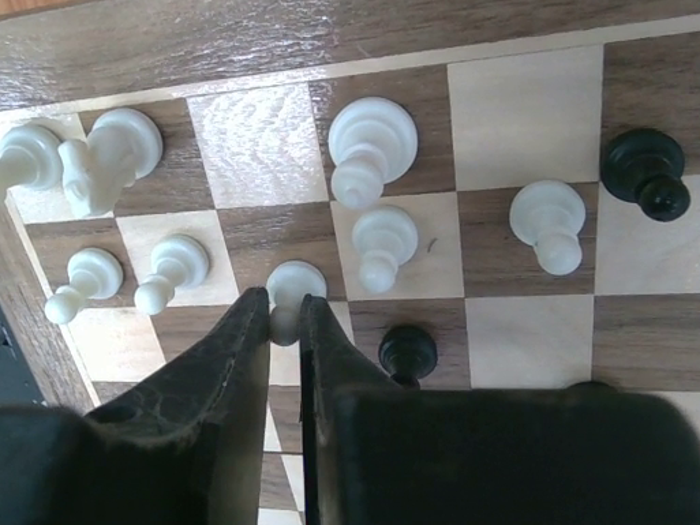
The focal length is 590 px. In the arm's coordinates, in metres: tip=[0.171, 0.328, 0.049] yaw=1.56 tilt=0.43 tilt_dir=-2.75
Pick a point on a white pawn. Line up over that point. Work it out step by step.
White pawn: pixel (295, 280)
Where the gripper would land: (290, 289)
Error right in the image ≈ 0.001 m
Error up in the image ≈ 0.002 m
Image right, in the arm's axes = (cos(yaw), sin(yaw)) = (cos(1.56), sin(1.56)) = (0.011, 1.000)
Image up, in the arm's axes = (-sin(yaw), cos(yaw)) = (-1.000, 0.011)
Move = error right * image right + error up * image up = 0.001 * (0.011, 1.000) + 0.002 * (-1.000, 0.011) = (-0.002, 0.001) m
Goal = tip + move = (0.171, 0.328) + (-0.002, 0.001) = (0.169, 0.329) m
Distance to move = sqrt((-0.002)^2 + 0.001^2) = 0.002 m
Lined up before the move (within 0.02 m)? 0.002 < 0.02, so yes
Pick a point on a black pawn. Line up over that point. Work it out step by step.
Black pawn: pixel (407, 349)
Where the gripper would land: (290, 289)
Error right in the image ≈ 0.031 m
Error up in the image ≈ -0.015 m
Image right, in the arm's axes = (cos(yaw), sin(yaw)) = (cos(1.56), sin(1.56)) = (0.011, 1.000)
Image up, in the arm's axes = (-sin(yaw), cos(yaw)) = (-1.000, 0.011)
Move = error right * image right + error up * image up = 0.031 * (0.011, 1.000) + (-0.015) * (-1.000, 0.011) = (0.015, 0.031) m
Goal = tip + move = (0.171, 0.328) + (0.015, 0.031) = (0.186, 0.359) m
Distance to move = sqrt(0.015^2 + 0.031^2) = 0.034 m
Lined up before the move (within 0.02 m)? 0.034 >= 0.02, so no
